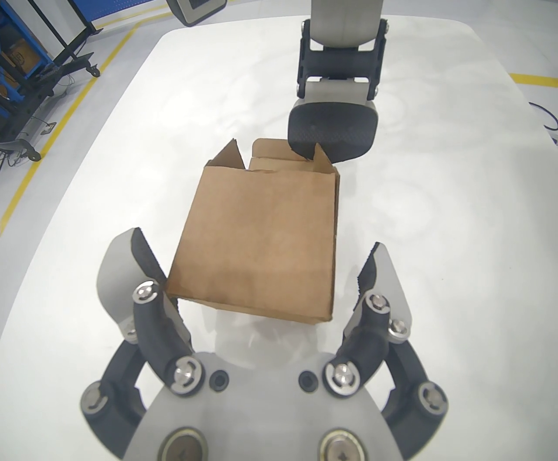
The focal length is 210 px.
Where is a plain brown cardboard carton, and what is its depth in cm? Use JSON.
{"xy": [256, 247], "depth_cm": 9.7}
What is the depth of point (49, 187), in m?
1.21
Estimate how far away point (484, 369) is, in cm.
13.2
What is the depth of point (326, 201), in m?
0.11
